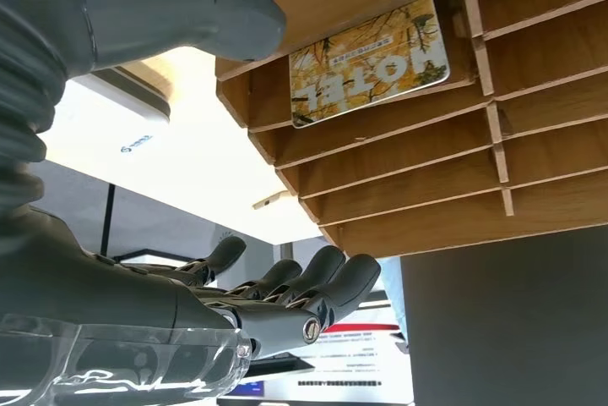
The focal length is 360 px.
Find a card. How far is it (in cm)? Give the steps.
Position in the image: (368, 62)
Edge pixels: (290, 88), (442, 36)
Size in pixels = √((442 - 290)² + (88 - 36)²) = 161 px
True size ≈ 5.4 cm
Distance from the camera = focal length × true size / size in pixels = 360 × 5.4 / 161 = 12.1 cm
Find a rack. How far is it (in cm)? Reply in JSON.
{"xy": [523, 194], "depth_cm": 19.5}
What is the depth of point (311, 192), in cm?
20.3
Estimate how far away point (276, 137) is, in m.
0.193
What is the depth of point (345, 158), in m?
0.199
